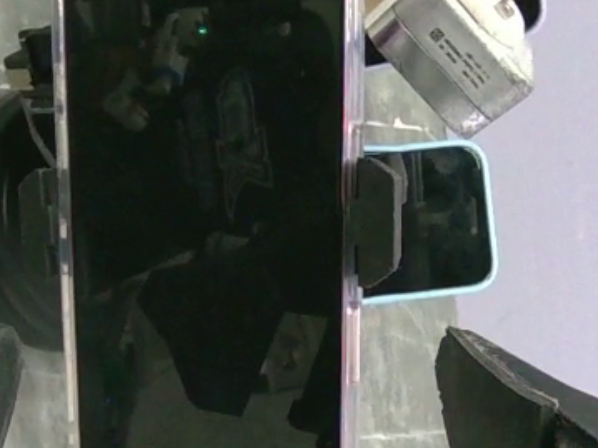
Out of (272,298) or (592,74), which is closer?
(272,298)

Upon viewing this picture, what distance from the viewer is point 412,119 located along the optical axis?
0.604 meters

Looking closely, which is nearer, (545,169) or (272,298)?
(272,298)

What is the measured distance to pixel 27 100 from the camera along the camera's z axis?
241 millimetres

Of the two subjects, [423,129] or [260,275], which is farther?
[423,129]

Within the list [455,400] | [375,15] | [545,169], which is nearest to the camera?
[455,400]

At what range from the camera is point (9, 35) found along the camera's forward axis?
298mm

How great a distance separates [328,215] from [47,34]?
0.379 feet

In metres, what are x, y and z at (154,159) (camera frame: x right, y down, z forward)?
(-0.034, -0.015, 0.168)

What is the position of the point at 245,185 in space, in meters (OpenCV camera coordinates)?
(-0.012, -0.009, 0.164)

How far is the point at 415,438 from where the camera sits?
1.922 feet

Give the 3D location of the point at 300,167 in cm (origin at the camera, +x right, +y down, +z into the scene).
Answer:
(0.0, -1.2, 16.2)

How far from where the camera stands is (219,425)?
17.3 cm

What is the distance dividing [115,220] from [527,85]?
0.365ft

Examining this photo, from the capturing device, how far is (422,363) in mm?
599

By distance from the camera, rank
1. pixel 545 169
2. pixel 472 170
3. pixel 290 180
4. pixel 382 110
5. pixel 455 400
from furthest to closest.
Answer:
pixel 545 169 > pixel 382 110 > pixel 472 170 > pixel 290 180 > pixel 455 400

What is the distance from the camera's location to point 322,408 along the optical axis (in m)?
0.169

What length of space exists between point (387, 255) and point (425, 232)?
198 millimetres

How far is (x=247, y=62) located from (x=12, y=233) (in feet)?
0.530

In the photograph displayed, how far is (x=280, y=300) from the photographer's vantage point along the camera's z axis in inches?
6.63

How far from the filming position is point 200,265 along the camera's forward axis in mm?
170

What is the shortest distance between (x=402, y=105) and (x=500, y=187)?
12.3 centimetres
